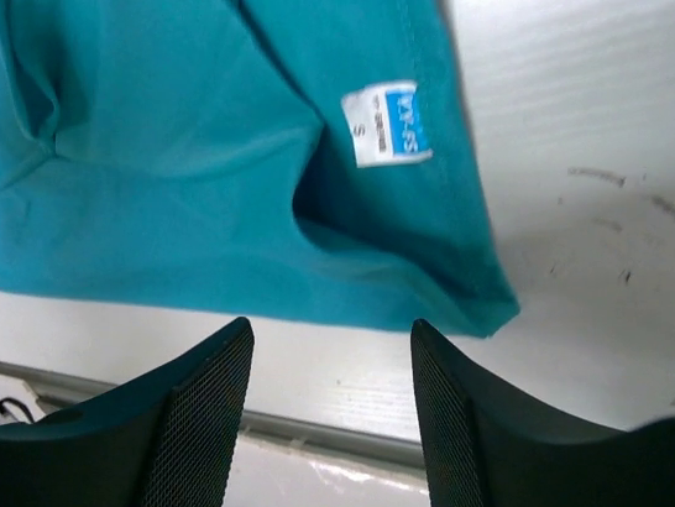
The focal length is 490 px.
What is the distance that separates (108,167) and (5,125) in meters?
0.089

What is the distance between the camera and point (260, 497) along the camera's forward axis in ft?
1.368

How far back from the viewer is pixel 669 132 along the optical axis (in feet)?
0.411

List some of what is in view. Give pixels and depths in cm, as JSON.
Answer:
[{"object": "metal rail", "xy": [326, 432], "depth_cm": 31.0}, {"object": "white label", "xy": [387, 124], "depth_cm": 16.3}]

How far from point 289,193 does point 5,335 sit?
0.549 meters

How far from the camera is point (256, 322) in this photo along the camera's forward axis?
27.4 centimetres

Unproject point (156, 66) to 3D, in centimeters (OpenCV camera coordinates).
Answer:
(-7.1, -7.3, 19.4)

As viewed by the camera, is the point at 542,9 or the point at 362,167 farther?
the point at 362,167

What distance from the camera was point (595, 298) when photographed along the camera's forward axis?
0.160m

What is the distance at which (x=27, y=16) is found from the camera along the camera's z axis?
22.1 cm

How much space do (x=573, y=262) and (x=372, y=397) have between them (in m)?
0.138

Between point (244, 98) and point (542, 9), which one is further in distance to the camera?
point (244, 98)

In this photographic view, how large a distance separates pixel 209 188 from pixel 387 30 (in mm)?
103

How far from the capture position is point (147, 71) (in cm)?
19.7

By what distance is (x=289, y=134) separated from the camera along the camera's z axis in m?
0.176

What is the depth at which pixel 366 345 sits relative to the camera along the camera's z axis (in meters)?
0.236

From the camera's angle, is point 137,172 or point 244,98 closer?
point 244,98

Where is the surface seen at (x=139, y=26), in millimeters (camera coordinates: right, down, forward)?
(-76, -87, 189)
